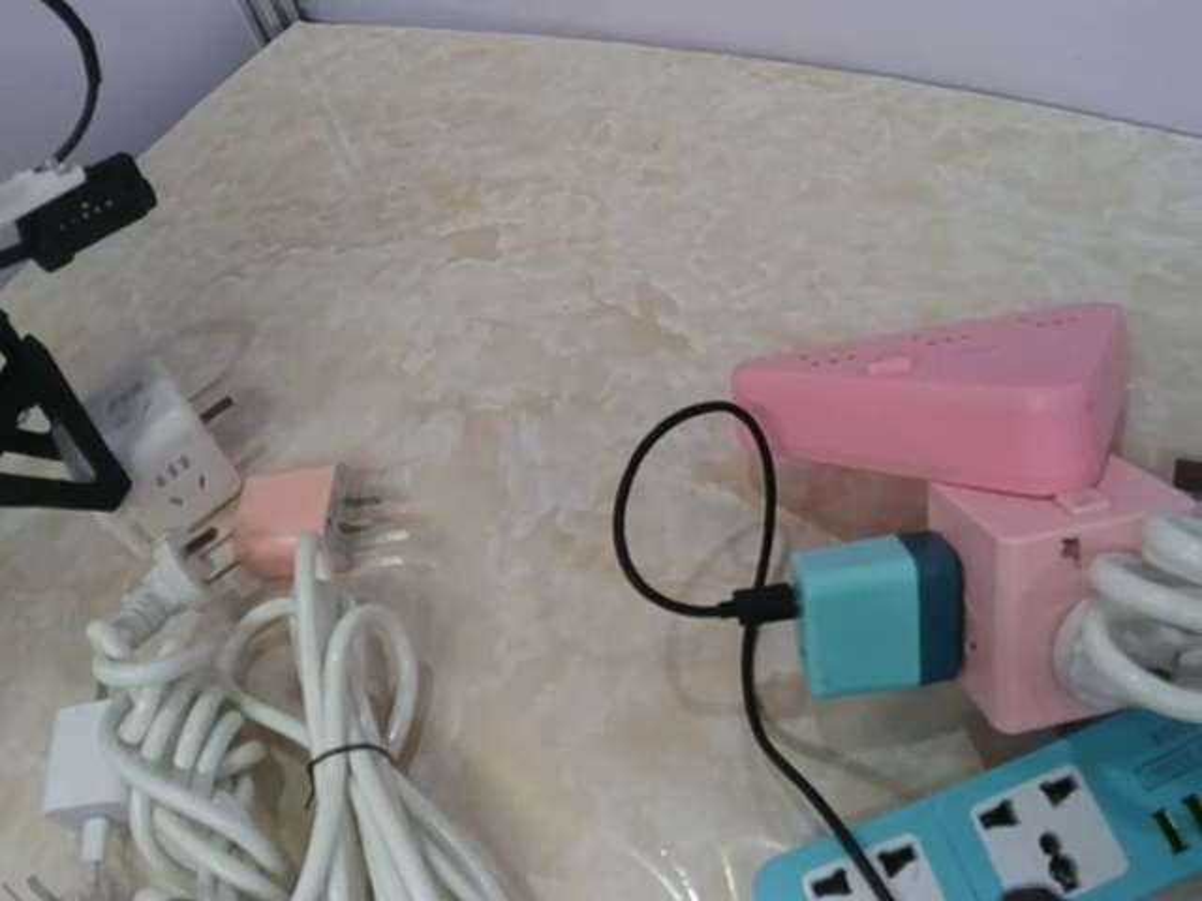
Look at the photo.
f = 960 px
Could a parallel gripper set to 3.5 cm close around the teal plug? Yes or no? No
